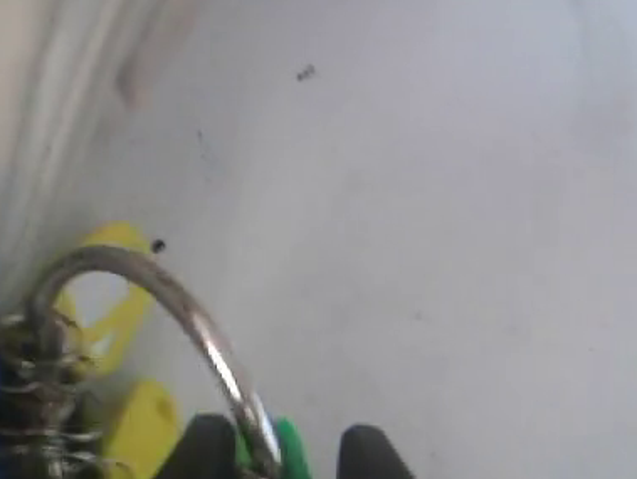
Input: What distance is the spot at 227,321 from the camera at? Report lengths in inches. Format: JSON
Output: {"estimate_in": 9.3}
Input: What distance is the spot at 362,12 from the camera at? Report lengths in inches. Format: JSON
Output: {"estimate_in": 10.6}
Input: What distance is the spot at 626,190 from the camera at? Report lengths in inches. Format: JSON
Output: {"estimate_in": 12.5}
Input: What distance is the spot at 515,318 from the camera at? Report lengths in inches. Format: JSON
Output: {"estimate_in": 11.3}
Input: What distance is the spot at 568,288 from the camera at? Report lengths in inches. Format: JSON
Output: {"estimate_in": 11.8}
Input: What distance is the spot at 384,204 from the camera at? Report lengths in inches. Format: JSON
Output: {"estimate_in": 10.5}
